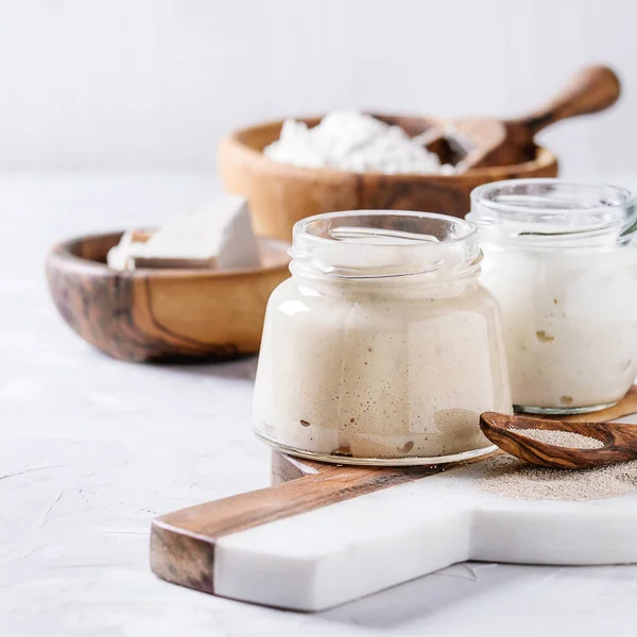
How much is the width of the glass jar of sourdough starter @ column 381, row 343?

8.3 centimeters

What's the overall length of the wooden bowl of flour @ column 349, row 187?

15.0 centimeters

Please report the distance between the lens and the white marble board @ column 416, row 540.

54.8 centimeters

